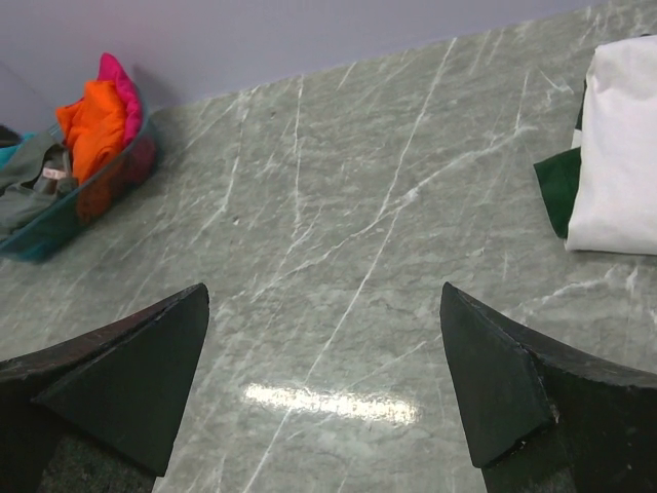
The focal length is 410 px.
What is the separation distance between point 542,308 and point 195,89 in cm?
68.2

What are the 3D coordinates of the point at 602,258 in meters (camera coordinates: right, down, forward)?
(0.225, 0.011, 0.338)

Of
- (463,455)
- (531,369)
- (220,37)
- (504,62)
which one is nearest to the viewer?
(531,369)

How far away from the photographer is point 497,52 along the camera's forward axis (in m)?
0.515

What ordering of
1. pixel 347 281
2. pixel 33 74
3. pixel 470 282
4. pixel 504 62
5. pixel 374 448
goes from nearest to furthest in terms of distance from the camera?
pixel 374 448 < pixel 470 282 < pixel 347 281 < pixel 504 62 < pixel 33 74

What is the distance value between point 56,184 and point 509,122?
66.8 cm

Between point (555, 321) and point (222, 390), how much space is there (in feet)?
1.045

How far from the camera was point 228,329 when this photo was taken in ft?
1.465

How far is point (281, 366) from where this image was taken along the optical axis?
0.399 m

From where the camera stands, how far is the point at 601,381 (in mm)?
63

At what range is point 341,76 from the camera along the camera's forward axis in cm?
61.6

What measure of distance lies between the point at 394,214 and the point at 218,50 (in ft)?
1.442

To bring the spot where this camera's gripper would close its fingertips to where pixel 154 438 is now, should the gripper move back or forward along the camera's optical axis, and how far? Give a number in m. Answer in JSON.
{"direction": "back", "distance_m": 0.043}

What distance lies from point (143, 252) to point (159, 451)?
521 mm

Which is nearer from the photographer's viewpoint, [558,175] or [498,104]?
[558,175]

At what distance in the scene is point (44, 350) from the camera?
8.5 centimetres

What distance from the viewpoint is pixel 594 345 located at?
12.11 inches

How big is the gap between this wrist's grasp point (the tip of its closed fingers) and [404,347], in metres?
0.235

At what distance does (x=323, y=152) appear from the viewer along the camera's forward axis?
0.540m

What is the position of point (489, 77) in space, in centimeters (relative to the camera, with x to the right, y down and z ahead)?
(18.9, -20.8, 49.7)

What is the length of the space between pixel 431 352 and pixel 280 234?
0.232 m

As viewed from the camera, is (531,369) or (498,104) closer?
(531,369)

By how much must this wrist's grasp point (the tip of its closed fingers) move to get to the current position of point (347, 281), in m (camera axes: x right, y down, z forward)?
(0.016, 0.020, 0.271)

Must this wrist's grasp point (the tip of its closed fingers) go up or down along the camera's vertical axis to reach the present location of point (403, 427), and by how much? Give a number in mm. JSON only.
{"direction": "down", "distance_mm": 131}

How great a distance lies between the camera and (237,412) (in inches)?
15.38

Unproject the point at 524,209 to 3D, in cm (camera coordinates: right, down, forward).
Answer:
(18.1, -3.5, 38.9)

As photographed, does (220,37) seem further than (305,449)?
Yes
